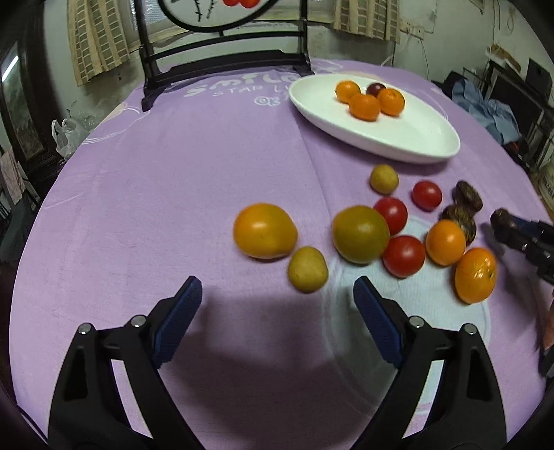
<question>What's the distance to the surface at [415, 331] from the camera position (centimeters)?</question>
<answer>6.0 cm</answer>
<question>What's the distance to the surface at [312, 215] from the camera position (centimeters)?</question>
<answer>16.4 cm</answer>
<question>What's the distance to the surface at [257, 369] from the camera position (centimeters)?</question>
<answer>10.1 cm</answer>
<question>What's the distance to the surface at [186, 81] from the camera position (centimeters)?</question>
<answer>39.4 cm</answer>
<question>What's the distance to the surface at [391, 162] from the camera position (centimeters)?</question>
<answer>20.6 cm</answer>
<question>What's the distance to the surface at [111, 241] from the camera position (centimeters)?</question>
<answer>15.0 cm</answer>
